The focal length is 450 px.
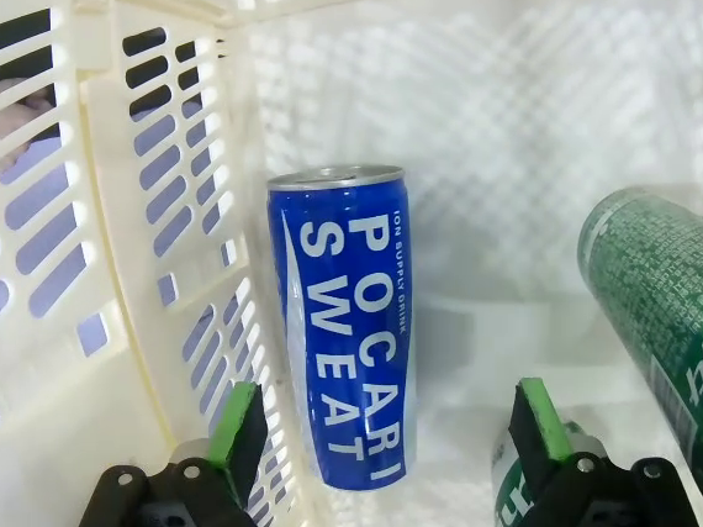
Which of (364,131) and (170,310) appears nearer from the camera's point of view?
(170,310)

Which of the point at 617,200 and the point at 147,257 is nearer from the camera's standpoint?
the point at 147,257

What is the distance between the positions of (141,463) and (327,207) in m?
0.099

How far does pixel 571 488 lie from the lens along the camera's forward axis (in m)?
0.080

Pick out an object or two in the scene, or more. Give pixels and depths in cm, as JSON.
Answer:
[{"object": "green can", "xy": [671, 300], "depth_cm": 9.5}, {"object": "blue drink can", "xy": [344, 330], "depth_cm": 14.4}, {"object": "slotted basket wall", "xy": [74, 267], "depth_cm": 10.4}]

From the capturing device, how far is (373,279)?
0.140 meters

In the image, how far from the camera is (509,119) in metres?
0.164

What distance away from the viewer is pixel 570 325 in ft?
0.602

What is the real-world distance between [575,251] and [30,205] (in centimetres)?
19.3

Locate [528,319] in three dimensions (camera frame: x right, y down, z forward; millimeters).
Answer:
(79, 25, 187)

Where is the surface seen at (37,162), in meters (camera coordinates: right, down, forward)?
(-0.079, -0.025, 0.091)

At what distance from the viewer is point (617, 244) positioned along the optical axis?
13.5 cm

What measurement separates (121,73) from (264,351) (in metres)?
0.138

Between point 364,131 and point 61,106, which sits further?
point 364,131

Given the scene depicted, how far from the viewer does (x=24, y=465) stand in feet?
0.257

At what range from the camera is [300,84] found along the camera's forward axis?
17.7 cm

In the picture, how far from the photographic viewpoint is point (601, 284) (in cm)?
14.4

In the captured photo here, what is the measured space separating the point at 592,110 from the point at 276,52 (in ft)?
0.436
